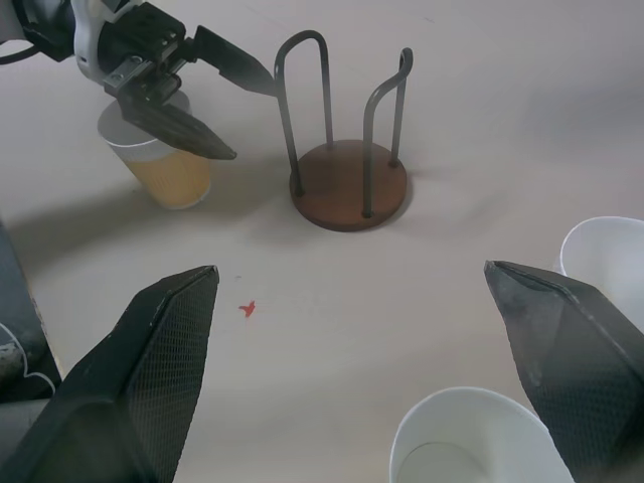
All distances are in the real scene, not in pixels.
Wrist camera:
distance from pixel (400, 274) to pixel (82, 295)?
about 0.254 m
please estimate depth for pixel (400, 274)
about 0.306 m
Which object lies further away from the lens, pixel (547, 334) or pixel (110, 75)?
pixel (110, 75)
